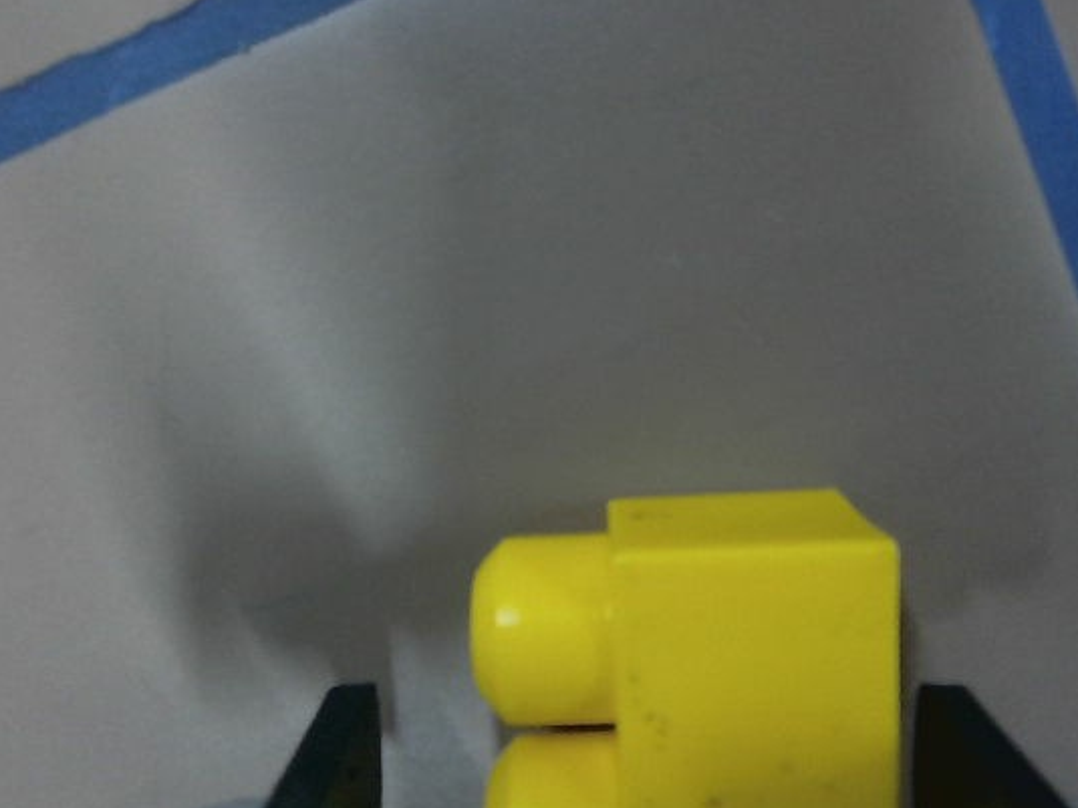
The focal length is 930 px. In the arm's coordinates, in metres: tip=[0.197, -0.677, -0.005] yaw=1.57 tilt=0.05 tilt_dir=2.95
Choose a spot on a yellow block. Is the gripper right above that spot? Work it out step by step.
Yellow block: at (722, 627)
Going straight down, the gripper lands at: (654, 705)
Error right in the image ≈ 0.007 m
Error up in the image ≈ 0.024 m
Image right, in the arm's axes = (cos(yaw), sin(yaw)) = (cos(1.57), sin(1.57)) = (0.001, 1.000)
Image up, in the arm's axes = (-sin(yaw), cos(yaw)) = (-1.000, 0.001)
Move = error right × image right + error up × image up = 0.007 × (0.001, 1.000) + 0.024 × (-1.000, 0.001) = (-0.024, 0.007) m
Goal = tip + move = (0.197, -0.677) + (-0.024, 0.007) = (0.173, -0.670) m
Length of the move = √((-0.024)² + 0.007²) = 0.025 m
Lined up (within 0.02 m)? 0.025 ≥ 0.02, so no
